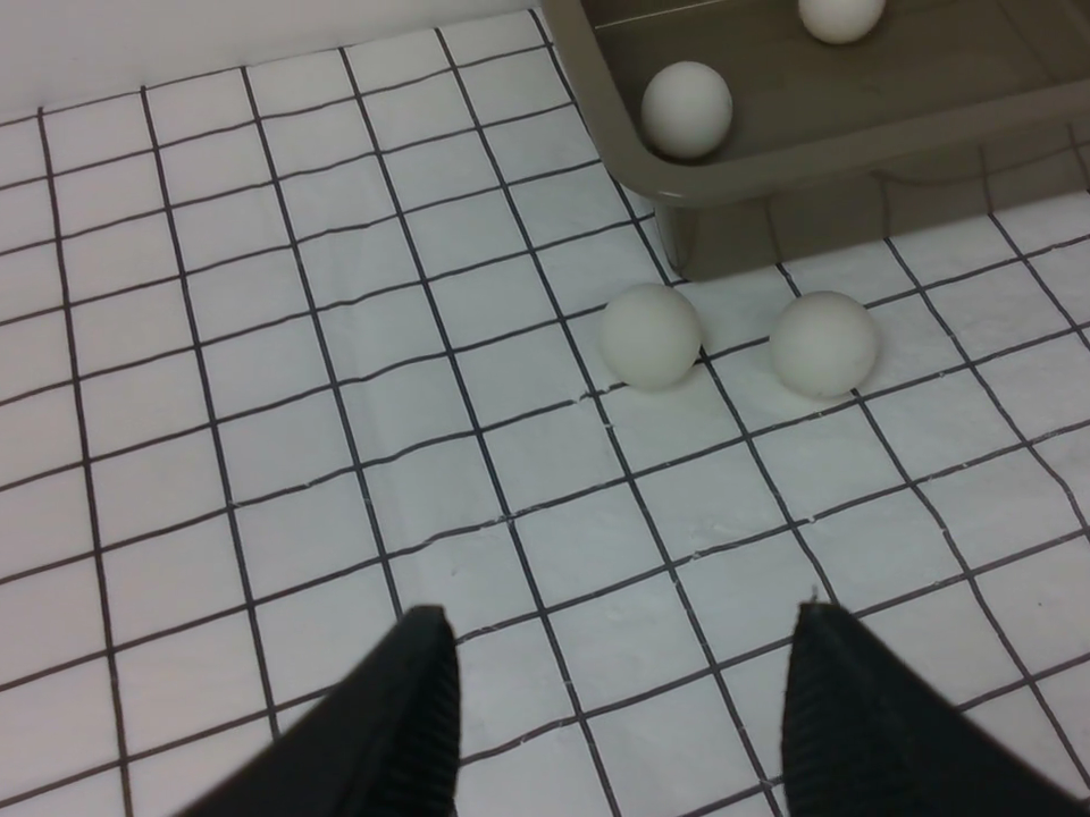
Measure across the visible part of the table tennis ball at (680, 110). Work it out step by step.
Real size ≈ 4.0 cm
Endpoints: (642, 110), (731, 110)
Size in pixels = 731 - 642 = 89 px
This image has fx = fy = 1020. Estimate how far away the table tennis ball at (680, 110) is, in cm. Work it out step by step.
Distance from the camera = focal length · real size / size in pixels = 1020 · 4.0 / 89 = 45.8 cm
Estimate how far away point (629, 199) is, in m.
0.463
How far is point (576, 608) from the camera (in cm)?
36.0
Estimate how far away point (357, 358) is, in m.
0.417
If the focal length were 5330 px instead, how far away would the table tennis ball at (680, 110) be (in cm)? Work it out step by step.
Distance from the camera = focal length · real size / size in pixels = 5330 · 4.0 / 89 = 239.6 cm
